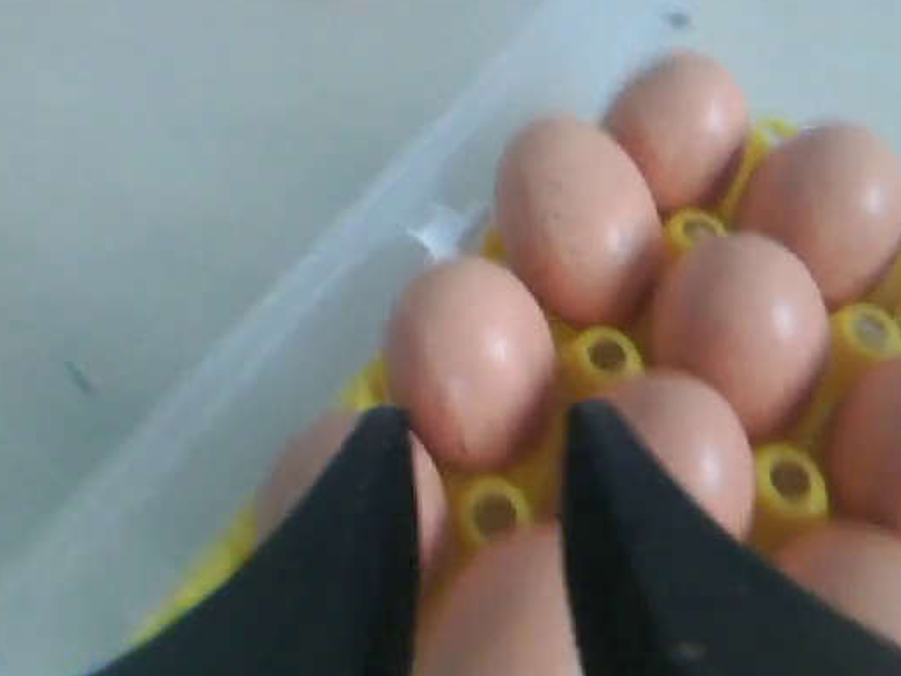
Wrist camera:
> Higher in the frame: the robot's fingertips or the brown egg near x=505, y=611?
In the frame, the robot's fingertips appear higher than the brown egg near x=505, y=611.
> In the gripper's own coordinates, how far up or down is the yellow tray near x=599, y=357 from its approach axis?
It's 3.0 cm down.
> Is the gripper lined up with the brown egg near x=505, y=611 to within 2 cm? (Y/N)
N
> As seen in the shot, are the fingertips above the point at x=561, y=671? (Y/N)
Y.
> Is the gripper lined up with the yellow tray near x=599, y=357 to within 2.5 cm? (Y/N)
N
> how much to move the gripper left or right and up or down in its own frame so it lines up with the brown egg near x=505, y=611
Shift 0.4 cm right and 4.4 cm down.
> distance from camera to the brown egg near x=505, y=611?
Roughly 15.4 cm from the viewpoint.
